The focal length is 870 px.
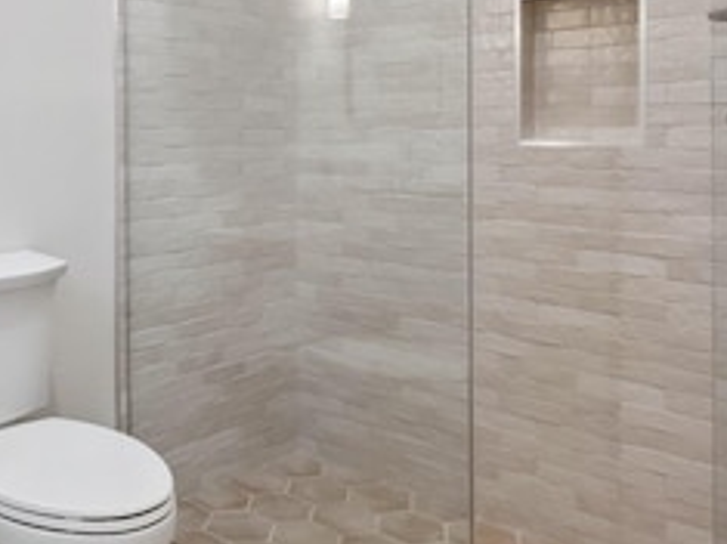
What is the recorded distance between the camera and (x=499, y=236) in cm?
249

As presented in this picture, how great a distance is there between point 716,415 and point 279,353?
3.06 ft

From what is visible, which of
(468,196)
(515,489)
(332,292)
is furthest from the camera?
(515,489)

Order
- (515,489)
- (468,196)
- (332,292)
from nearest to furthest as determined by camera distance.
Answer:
(468,196) → (332,292) → (515,489)

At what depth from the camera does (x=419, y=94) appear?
185cm

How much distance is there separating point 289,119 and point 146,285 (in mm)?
593

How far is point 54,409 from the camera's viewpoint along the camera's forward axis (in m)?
2.13

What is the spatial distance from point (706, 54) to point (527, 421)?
992 mm

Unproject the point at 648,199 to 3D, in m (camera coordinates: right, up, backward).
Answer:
(0.63, 0.19, -2.30)

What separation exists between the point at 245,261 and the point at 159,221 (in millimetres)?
247

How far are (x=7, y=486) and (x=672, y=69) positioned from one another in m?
1.73

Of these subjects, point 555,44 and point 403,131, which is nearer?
point 403,131

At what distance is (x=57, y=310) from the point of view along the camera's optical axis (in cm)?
211

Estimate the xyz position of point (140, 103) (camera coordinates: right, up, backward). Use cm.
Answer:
(-57, 44, -217)

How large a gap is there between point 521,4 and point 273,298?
3.27 feet

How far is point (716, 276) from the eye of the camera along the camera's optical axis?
217 cm

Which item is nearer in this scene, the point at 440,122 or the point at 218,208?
the point at 440,122

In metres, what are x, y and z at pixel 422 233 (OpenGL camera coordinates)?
(0.10, 0.09, -1.89)

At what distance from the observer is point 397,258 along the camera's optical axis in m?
1.96

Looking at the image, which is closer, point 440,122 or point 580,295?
point 440,122

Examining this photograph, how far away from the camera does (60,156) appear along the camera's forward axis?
2.06 metres

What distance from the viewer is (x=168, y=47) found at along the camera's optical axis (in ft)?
7.01

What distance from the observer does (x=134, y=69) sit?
2165 millimetres
